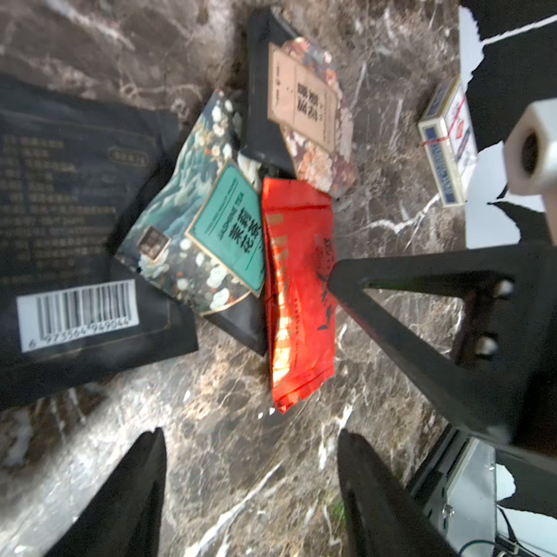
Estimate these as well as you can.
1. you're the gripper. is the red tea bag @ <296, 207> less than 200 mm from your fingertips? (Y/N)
Y
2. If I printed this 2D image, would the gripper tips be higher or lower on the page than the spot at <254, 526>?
higher
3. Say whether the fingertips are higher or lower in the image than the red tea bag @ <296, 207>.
lower
